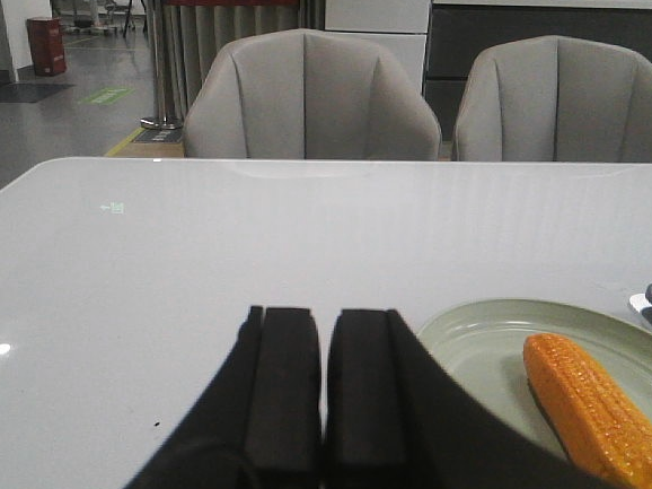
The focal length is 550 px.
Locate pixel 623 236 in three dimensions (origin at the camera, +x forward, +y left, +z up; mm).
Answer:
(633, -337, 9)

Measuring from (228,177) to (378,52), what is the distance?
49.1cm

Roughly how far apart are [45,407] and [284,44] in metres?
0.883

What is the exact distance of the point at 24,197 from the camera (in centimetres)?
69.1

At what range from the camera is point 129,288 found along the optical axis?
0.509m

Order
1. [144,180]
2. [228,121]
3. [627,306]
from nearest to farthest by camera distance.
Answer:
[627,306] < [144,180] < [228,121]

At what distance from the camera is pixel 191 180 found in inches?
30.23

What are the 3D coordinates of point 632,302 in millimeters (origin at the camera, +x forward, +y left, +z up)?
(460, -251, -47)

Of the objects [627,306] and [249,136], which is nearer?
[627,306]

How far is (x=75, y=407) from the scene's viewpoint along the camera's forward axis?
0.372 m

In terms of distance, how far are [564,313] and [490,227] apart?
0.224 metres

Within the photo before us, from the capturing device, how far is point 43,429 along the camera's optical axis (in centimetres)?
35.4

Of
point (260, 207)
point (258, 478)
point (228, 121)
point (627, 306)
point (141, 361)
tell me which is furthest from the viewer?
point (228, 121)

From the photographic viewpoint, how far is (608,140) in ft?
3.694

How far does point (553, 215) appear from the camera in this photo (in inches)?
26.97

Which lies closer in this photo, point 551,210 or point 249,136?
point 551,210

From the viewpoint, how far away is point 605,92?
1.114 metres

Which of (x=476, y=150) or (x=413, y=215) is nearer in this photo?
(x=413, y=215)

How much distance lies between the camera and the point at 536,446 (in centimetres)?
7.2

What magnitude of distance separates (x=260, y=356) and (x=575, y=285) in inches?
19.71

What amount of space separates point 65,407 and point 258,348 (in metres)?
0.329

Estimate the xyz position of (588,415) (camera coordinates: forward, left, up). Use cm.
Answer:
(31.2, -14.4, -9.3)

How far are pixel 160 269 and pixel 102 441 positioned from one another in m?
0.219
